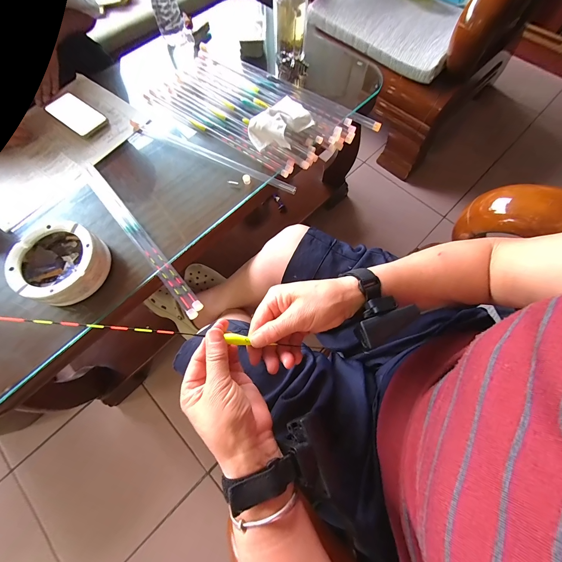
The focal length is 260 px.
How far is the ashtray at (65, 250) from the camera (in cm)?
46.6
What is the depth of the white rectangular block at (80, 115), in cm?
62.1
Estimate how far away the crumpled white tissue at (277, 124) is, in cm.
56.5
